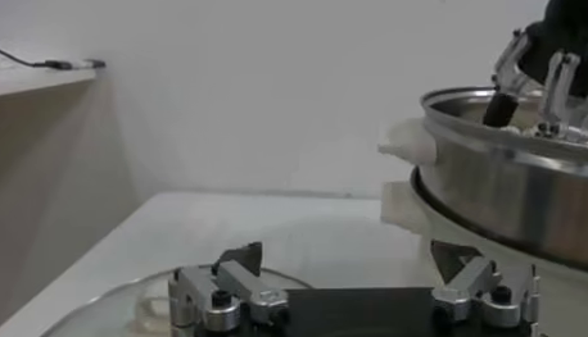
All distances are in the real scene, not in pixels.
Input: Point (103, 282) and point (562, 182): distance?
Output: around 471 mm
Input: i need the depth for point (179, 253)
Output: around 556 mm
Input: what is distance of point (562, 182) to the camera
Output: around 223 mm
